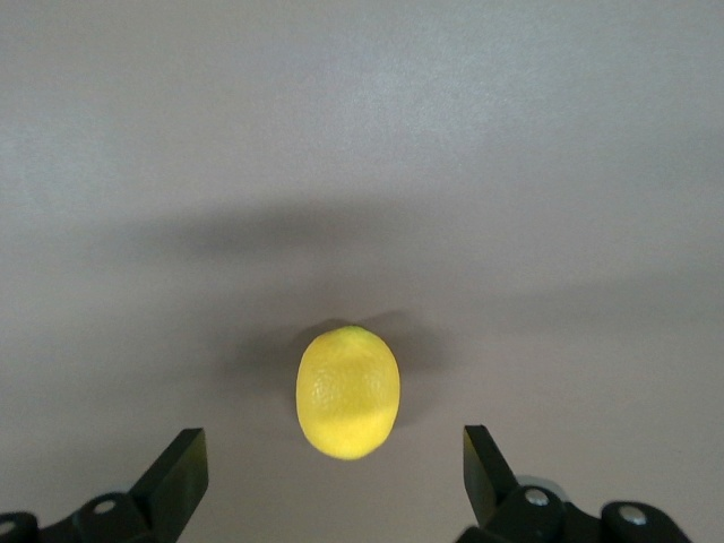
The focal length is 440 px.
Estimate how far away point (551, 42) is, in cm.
24.5
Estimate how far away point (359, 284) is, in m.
0.28
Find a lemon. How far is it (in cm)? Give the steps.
Pixel: (347, 378)
Edge pixels: (348, 326), (348, 459)
Size in pixels = 459 - 326 = 133 px
Physical size ≈ 7.8 cm
Depth = focal length × physical size / size in pixels = 440 × 7.8 / 133 = 25.8 cm
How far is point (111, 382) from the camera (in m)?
0.31
